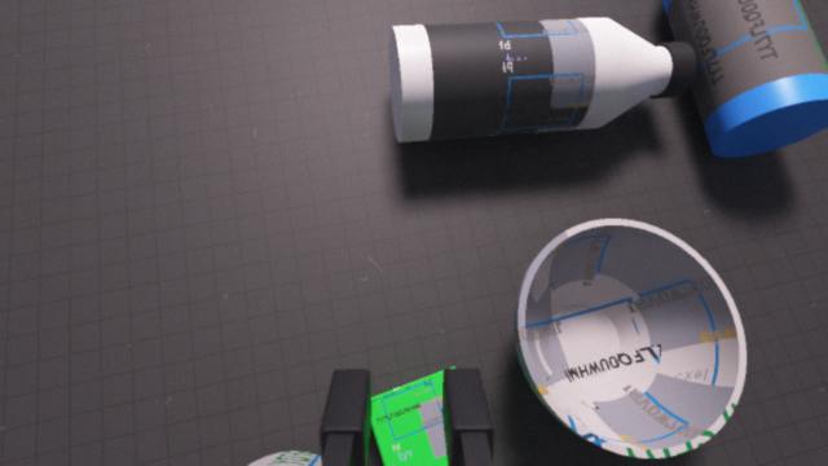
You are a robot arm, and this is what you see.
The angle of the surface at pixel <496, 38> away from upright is 82 degrees.
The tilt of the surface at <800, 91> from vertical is 72 degrees.
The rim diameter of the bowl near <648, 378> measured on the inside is 92 millimetres.
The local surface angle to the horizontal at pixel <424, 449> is 0 degrees.
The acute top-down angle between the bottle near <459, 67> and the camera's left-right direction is 7 degrees.
